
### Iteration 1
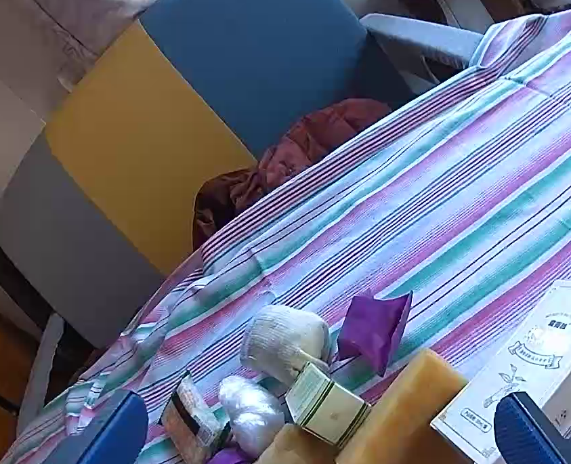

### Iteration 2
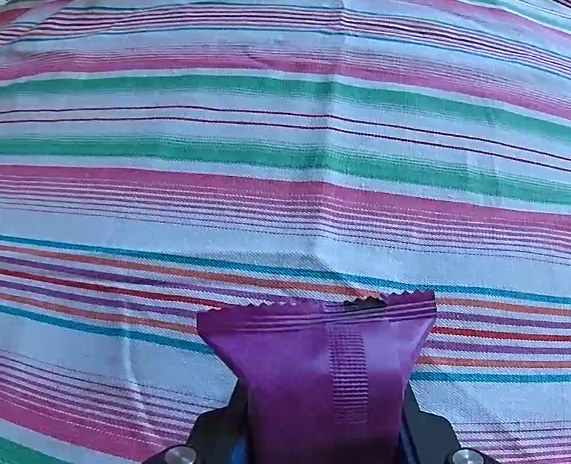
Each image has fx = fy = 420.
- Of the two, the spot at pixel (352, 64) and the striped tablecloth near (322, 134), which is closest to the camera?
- The striped tablecloth near (322, 134).
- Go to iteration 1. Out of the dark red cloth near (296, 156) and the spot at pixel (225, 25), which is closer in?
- The dark red cloth near (296, 156).
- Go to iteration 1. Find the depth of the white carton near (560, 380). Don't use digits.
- Thirteen centimetres.
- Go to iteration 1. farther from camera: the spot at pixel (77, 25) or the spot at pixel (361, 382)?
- The spot at pixel (77, 25).
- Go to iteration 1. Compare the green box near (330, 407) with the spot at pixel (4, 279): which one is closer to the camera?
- The green box near (330, 407).
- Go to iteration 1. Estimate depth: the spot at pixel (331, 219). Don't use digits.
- Forty-two centimetres.
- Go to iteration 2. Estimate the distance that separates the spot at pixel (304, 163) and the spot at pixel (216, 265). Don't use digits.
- Six centimetres.
